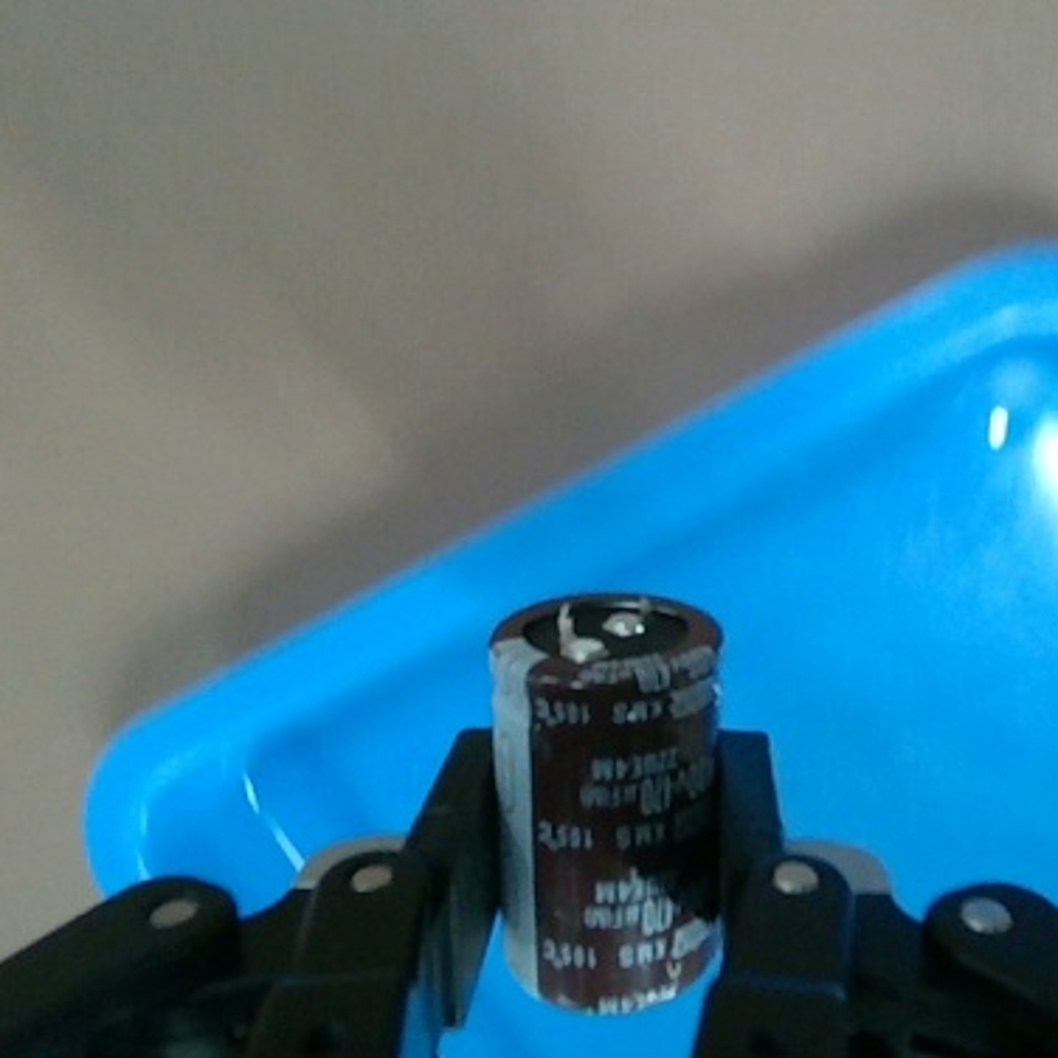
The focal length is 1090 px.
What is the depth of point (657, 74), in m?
0.216
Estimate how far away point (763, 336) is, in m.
0.226
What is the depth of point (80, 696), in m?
0.265
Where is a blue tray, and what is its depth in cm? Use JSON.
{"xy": [1053, 648], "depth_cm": 23.3}
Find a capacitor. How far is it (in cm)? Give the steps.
Pixel: (603, 676)
Endpoints: (604, 595), (604, 1011)
Span in the image = 1011 - 595 = 416 px
Real span ≈ 5.2 cm
Distance from the camera = focal length · real span / span in the image = 1090 · 5.2 / 416 = 13.6 cm
